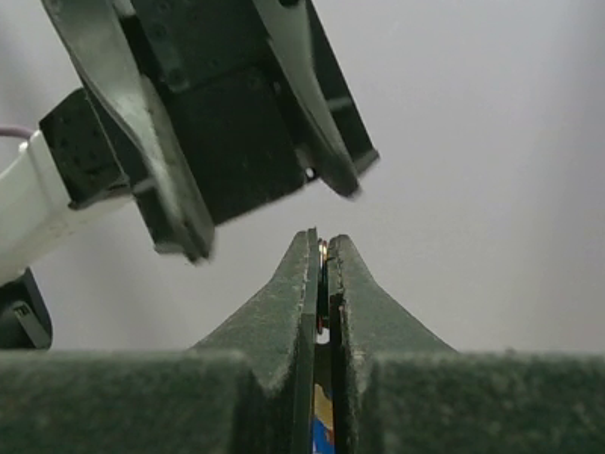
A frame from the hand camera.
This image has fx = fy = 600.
Can you tell if point (583,412) is closer to the camera than point (132,91)? Return a boolean.
Answer:
true
Find the distance between point (46,199) and point (449,326). A rough figure will do.
Answer:
about 538 mm
Identify the one closer to the camera: point (46,199) or point (486,41).
Answer:
point (46,199)
what depth is point (446,50) at
A rough figure will do.
Answer:
about 689 mm
what's the real distance point (468,143) to point (486,41)
A rough figure will do.
Answer:
about 123 mm
i need the depth for point (449,326)
A rough figure will do.
Answer:
about 754 mm
Point (468,143) — depth? A rough figure will do.
Answer:
about 715 mm
